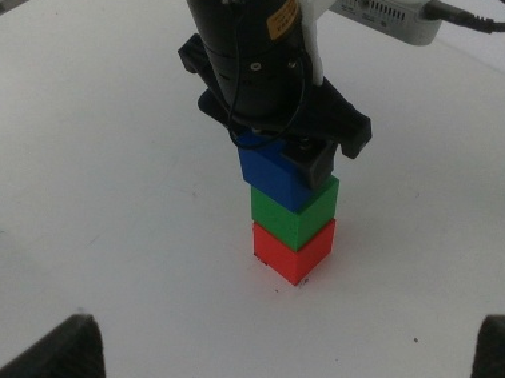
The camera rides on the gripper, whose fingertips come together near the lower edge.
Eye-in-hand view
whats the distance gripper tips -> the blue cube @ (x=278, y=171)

28.9 centimeters

